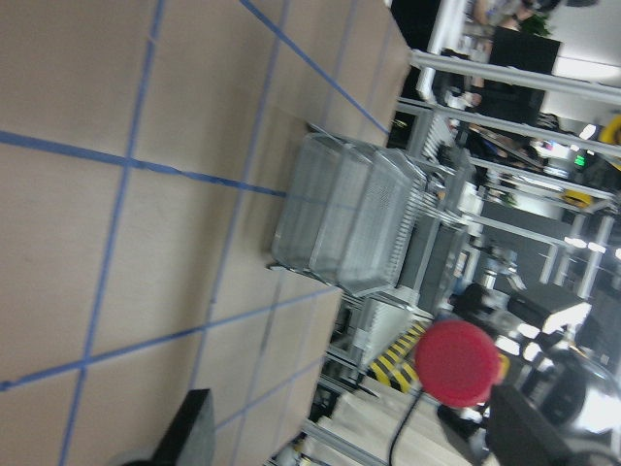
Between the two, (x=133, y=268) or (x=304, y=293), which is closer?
(x=133, y=268)

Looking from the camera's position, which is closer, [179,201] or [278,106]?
[179,201]

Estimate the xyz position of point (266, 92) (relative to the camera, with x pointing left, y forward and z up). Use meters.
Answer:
(0.058, 0.542, 0.168)

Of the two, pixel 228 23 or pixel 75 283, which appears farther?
pixel 228 23

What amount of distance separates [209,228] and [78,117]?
200 millimetres

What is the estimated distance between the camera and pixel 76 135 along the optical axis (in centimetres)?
37.1

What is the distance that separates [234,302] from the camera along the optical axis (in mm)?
616

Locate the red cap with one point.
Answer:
[456,363]

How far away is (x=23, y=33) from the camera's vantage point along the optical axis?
318 millimetres

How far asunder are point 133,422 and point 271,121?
399mm

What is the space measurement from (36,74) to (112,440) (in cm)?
39.8

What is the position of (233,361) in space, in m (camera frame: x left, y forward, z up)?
(0.119, 0.657, -0.189)

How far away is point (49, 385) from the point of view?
0.424 m

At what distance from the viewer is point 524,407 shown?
5.00 inches

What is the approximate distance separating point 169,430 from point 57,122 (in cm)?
32.0

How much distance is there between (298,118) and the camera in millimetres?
611

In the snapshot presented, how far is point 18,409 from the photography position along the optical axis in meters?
0.406

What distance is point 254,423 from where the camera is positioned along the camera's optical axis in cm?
77.5
